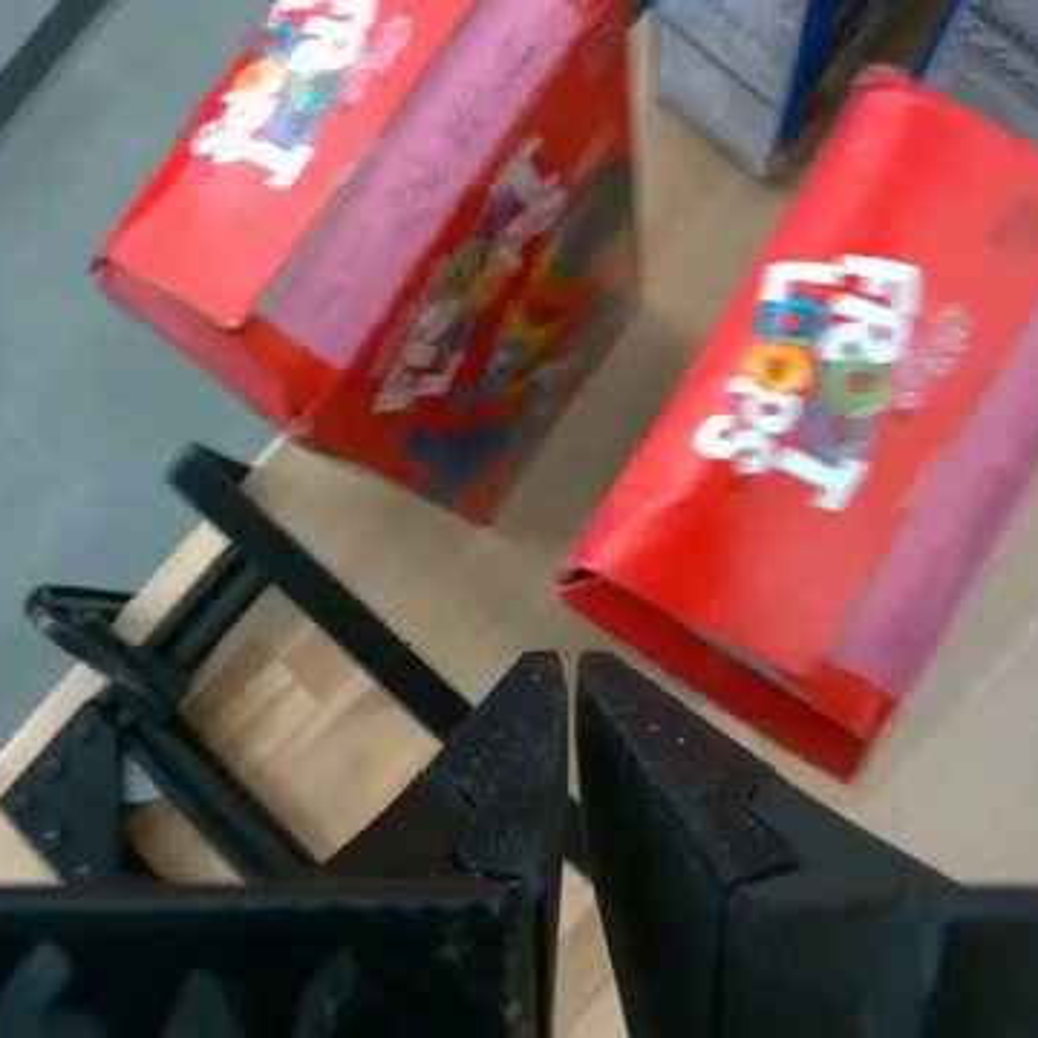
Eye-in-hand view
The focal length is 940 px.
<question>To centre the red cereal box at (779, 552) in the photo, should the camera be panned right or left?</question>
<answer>right</answer>
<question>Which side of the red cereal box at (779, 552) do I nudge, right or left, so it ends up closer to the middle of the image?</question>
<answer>right</answer>
